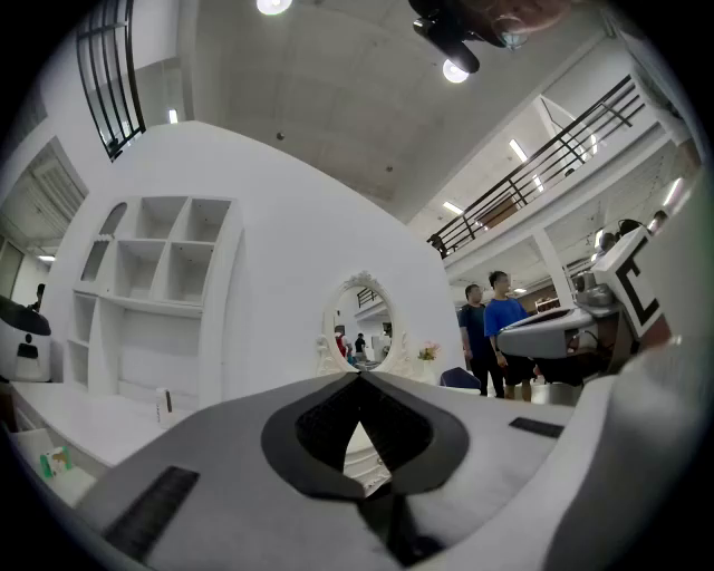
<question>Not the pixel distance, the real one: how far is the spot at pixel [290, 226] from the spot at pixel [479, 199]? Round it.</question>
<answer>~404 cm</answer>
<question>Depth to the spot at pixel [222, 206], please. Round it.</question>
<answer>~75 cm</answer>
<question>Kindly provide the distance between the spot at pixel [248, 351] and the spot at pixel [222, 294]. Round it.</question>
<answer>~33 cm</answer>
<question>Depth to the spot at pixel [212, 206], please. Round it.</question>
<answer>~73 cm</answer>
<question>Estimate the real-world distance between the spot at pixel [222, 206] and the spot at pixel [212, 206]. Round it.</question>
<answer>~6 cm</answer>
